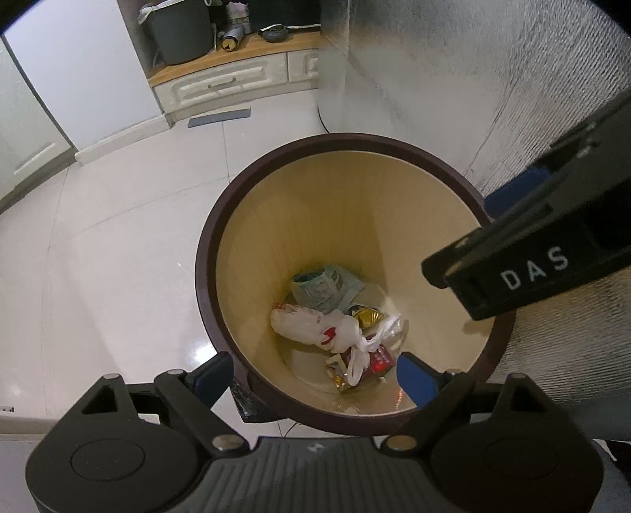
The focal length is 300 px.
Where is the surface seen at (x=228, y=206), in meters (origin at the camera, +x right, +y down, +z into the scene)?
(-0.068, -0.065, 0.219)

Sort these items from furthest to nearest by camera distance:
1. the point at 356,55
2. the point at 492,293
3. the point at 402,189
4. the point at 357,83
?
the point at 357,83, the point at 356,55, the point at 402,189, the point at 492,293

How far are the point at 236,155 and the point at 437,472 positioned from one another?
0.998 meters

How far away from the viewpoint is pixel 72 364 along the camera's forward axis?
650mm

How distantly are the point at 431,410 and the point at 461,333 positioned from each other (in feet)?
0.635

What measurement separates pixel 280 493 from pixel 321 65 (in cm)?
100.8

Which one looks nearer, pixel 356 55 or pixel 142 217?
pixel 356 55

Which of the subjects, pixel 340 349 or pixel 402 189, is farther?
pixel 340 349

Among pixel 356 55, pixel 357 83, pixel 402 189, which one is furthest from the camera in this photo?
pixel 357 83

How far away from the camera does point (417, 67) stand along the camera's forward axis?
1.072 feet

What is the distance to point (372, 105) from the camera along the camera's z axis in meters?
0.513

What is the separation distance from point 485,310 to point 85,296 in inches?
39.69

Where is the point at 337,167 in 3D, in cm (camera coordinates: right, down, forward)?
(2.2, -11.8, 26.8)

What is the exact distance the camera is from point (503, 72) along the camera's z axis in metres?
0.191

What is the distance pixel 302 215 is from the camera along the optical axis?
31.4 cm

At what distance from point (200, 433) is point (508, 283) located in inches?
3.61

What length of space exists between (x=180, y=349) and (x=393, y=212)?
607 mm

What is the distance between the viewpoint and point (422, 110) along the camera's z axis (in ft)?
1.187

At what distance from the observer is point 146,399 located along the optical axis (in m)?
0.084

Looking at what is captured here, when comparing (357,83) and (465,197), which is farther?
(357,83)

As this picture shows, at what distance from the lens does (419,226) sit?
0.305 m

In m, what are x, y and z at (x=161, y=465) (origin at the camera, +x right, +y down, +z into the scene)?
(-0.033, 0.037, 0.048)

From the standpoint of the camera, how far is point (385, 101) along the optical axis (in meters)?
0.461
